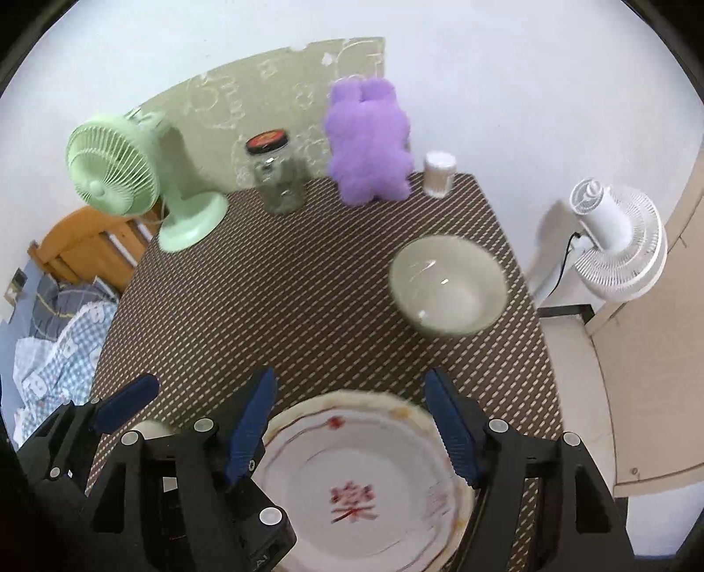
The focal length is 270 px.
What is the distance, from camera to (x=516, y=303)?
0.31 meters

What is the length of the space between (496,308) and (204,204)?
543mm

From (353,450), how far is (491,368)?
0.572ft

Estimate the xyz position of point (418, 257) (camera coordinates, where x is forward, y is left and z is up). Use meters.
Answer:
(0.293, -0.076, 0.048)

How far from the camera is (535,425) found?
223mm

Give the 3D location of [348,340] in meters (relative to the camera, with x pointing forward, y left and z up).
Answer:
(0.308, 0.002, -0.045)

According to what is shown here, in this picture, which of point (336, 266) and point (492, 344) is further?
point (336, 266)

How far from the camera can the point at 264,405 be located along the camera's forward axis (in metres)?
0.10

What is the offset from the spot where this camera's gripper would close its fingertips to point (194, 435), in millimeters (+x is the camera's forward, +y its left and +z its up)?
(-62, 50, -6)

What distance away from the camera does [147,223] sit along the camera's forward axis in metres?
0.54

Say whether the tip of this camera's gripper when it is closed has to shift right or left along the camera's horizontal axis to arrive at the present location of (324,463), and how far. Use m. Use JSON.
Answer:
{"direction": "left", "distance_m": 0.024}

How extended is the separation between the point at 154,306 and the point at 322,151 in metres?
0.42

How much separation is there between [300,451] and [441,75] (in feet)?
1.86

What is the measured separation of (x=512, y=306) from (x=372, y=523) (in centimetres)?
29.7

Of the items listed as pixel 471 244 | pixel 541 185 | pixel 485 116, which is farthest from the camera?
pixel 541 185

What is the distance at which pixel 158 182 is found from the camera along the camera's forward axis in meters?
0.31

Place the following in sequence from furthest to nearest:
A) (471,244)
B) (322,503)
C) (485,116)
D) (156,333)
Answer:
(485,116), (156,333), (471,244), (322,503)

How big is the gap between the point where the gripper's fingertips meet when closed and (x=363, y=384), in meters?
0.16

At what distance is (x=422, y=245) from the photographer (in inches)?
11.48

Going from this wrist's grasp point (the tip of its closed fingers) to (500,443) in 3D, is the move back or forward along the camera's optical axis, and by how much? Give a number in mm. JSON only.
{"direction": "back", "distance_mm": 65}

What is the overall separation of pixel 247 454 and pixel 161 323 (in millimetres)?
377

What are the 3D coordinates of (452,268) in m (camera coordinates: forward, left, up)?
(0.297, -0.118, 0.037)

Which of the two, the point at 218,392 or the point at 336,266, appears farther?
the point at 336,266

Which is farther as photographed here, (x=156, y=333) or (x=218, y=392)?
(x=156, y=333)

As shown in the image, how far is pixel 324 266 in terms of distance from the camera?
0.37 meters

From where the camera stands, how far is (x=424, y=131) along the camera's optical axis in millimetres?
426

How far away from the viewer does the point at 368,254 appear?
1.239ft
